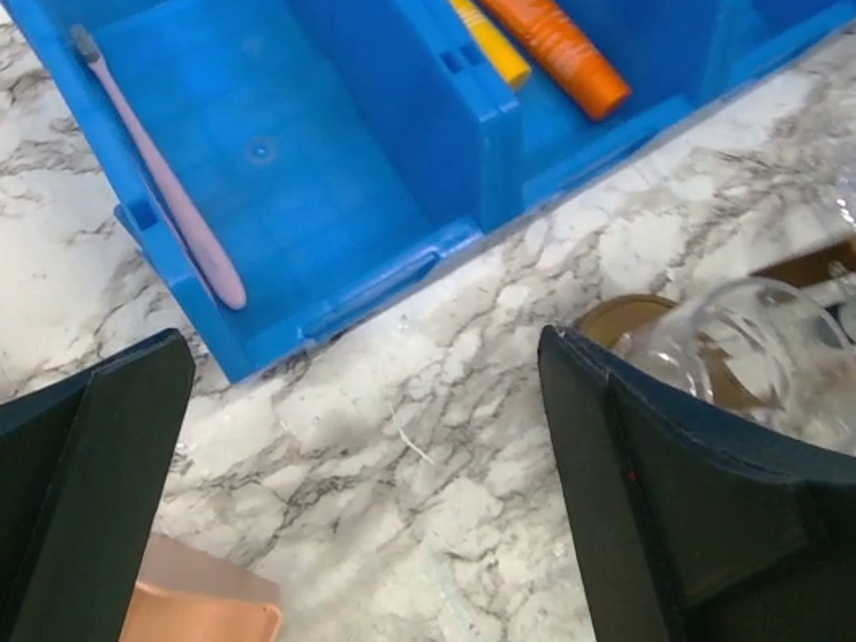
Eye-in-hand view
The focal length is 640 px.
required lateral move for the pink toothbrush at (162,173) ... left
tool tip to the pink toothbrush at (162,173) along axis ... 18cm
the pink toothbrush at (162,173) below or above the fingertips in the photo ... above
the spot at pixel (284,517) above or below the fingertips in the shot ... below
